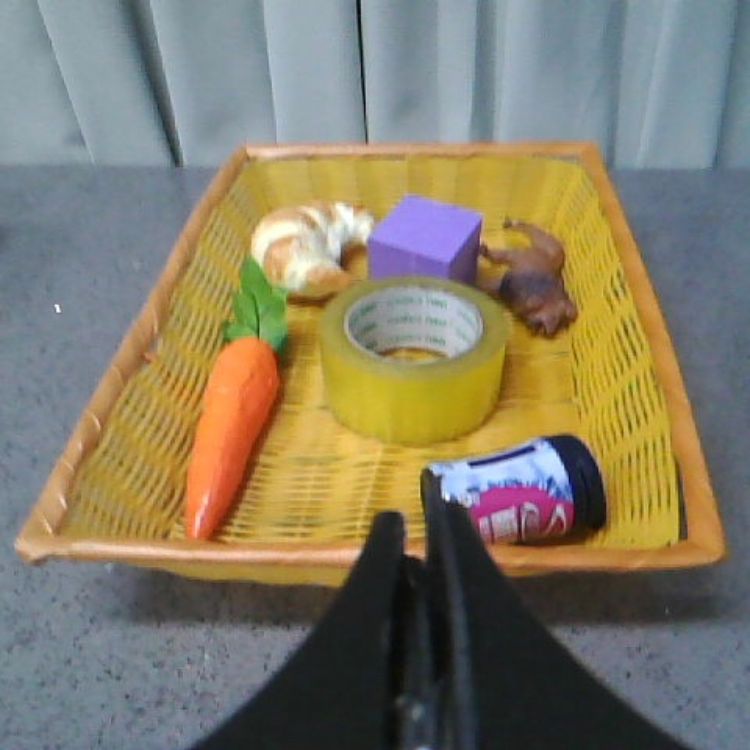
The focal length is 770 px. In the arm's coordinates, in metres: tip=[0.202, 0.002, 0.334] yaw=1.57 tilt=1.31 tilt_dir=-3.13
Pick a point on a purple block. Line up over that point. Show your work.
Purple block: pixel (428, 238)
Going straight down, the gripper lands: below the picture
Error right in the picture: about 0.003 m
Error up in the picture: about 0.379 m
Picture right, in the arm's axes = (cos(yaw), sin(yaw)) = (cos(1.57), sin(1.57)) = (0.001, 1.000)
Picture up, in the arm's axes = (-sin(yaw), cos(yaw)) = (-1.000, 0.001)
Move = error right * picture right + error up * picture up = 0.003 * (0.001, 1.000) + 0.379 * (-1.000, 0.001) = (-0.379, 0.003) m
Goal = tip + move = (0.202, 0.002) + (-0.379, 0.003) = (-0.177, 0.005) m
Distance to move = sqrt((-0.379)^2 + 0.003^2) = 0.379 m
Lined up before moving (within 0.02 m)? 0.379 >= 0.02, so no
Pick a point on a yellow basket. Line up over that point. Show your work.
Yellow basket: pixel (605, 383)
Going straight down, the gripper lands: below the picture
Error right in the picture: about 0.100 m
Error up in the picture: about 0.275 m
Picture right, in the arm's axes = (cos(yaw), sin(yaw)) = (cos(1.57), sin(1.57)) = (0.001, 1.000)
Picture up, in the arm's axes = (-sin(yaw), cos(yaw)) = (-1.000, 0.001)
Move = error right * picture right + error up * picture up = 0.100 * (0.001, 1.000) + 0.275 * (-1.000, 0.001) = (-0.275, 0.100) m
Goal = tip + move = (0.202, 0.002) + (-0.275, 0.100) = (-0.073, 0.102) m
Distance to move = sqrt((-0.275)^2 + 0.100^2) = 0.293 m
Lined up before moving (within 0.02 m)? 0.293 >= 0.02, so no
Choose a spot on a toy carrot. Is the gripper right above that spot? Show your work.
Toy carrot: pixel (244, 383)
Going straight down, the gripper lands: below the picture
Error right in the picture: about -0.105 m
Error up in the picture: about 0.269 m
Picture right, in the arm's axes = (cos(yaw), sin(yaw)) = (cos(1.57), sin(1.57)) = (0.001, 1.000)
Picture up, in the arm's axes = (-sin(yaw), cos(yaw)) = (-1.000, 0.001)
Move = error right * picture right + error up * picture up = -0.105 * (0.001, 1.000) + 0.269 * (-1.000, 0.001) = (-0.269, -0.105) m
Goal = tip + move = (0.202, 0.002) + (-0.269, -0.105) = (-0.067, -0.103) m
Distance to move = sqrt((-0.269)^2 + (-0.105)^2) = 0.289 m
Lined up (within 0.02 m)? 0.289 >= 0.02, so no
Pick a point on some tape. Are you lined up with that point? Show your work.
Tape: pixel (410, 399)
Going straight down, the gripper lands: below the picture
Error right in the picture: about -0.011 m
Error up in the picture: about 0.249 m
Picture right, in the arm's axes = (cos(yaw), sin(yaw)) = (cos(1.57), sin(1.57)) = (0.001, 1.000)
Picture up, in the arm's axes = (-sin(yaw), cos(yaw)) = (-1.000, 0.001)
Move = error right * picture right + error up * picture up = -0.011 * (0.001, 1.000) + 0.249 * (-1.000, 0.001) = (-0.249, -0.011) m
Goal = tip + move = (0.202, 0.002) + (-0.249, -0.011) = (-0.047, -0.009) m
Distance to move = sqrt((-0.249)^2 + (-0.011)^2) = 0.249 m
Lined up (within 0.02 m)? 0.249 >= 0.02, so no
